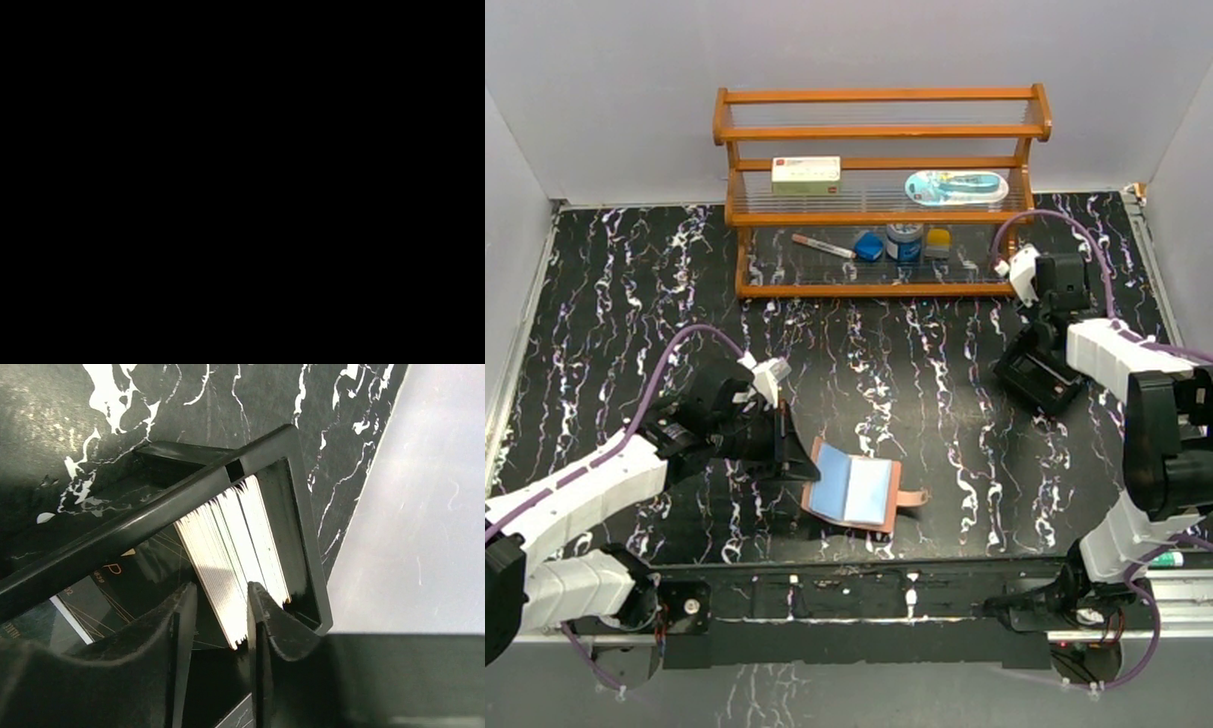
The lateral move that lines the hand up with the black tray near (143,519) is 0.02 meters to the left.
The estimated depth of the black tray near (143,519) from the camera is 0.11 meters.
